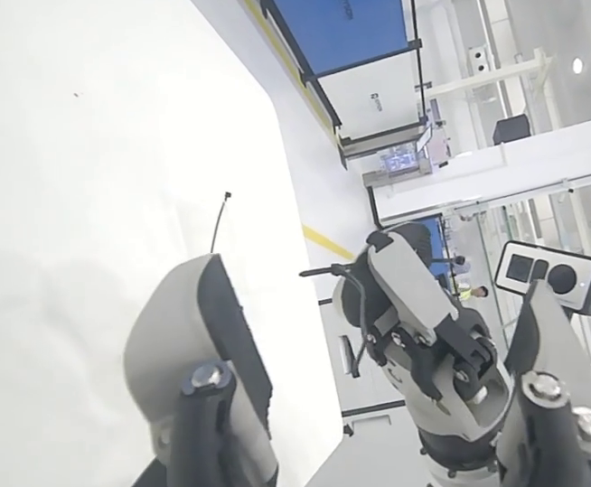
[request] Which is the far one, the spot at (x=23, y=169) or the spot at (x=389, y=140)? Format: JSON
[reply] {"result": "spot at (x=389, y=140)"}
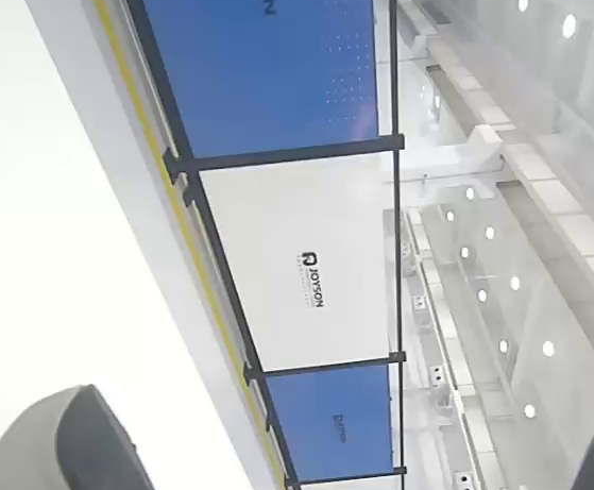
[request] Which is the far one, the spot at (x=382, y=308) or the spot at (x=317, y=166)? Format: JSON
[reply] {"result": "spot at (x=382, y=308)"}
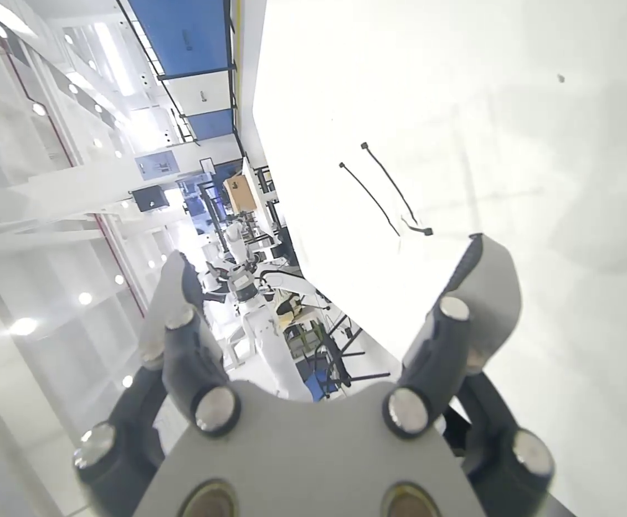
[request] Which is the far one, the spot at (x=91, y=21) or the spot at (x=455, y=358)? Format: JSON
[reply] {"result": "spot at (x=91, y=21)"}
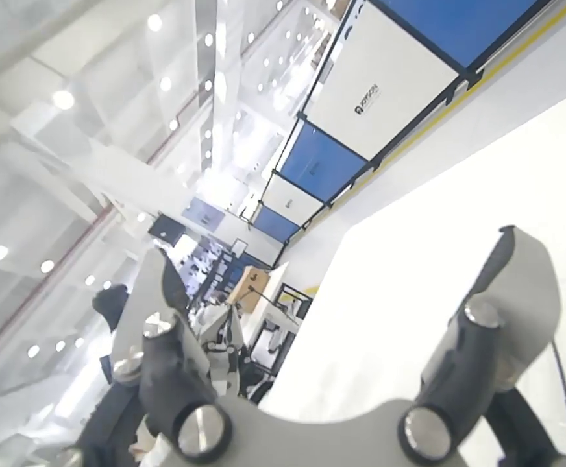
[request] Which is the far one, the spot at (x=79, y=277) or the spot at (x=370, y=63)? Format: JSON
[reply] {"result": "spot at (x=79, y=277)"}
